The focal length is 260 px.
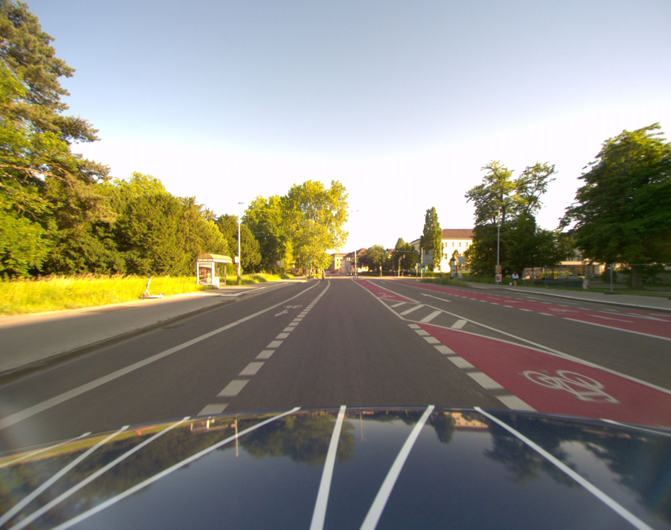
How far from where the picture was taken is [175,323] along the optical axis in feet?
28.4

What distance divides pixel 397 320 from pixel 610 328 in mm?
6022

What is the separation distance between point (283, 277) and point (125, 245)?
26.6 meters

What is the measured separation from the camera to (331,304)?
41.3 ft

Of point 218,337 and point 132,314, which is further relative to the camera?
point 132,314

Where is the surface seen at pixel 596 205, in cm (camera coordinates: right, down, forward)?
(2558, -574, 2493)

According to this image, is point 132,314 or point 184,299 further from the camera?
point 184,299

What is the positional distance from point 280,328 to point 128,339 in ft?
12.1

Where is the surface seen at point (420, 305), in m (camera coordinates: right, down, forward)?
(3.95, 1.87, 11.79)

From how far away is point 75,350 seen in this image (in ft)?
18.3

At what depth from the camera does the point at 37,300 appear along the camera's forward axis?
35.6ft

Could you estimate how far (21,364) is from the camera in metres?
4.83

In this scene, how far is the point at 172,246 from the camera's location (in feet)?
152

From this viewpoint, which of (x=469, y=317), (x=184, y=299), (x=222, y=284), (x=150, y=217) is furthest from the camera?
(x=150, y=217)

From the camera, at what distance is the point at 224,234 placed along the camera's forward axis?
2377 inches

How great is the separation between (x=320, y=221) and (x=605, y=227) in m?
57.6

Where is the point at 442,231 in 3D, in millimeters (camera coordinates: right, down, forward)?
(32126, -9747, 77481)

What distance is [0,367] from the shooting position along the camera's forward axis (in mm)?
4666

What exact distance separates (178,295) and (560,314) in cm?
1961

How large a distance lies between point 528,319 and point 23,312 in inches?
700

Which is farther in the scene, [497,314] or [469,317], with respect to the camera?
[497,314]

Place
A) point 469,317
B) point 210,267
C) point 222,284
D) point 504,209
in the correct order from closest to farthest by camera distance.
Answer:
point 469,317, point 210,267, point 222,284, point 504,209

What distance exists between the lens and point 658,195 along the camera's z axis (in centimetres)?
2102
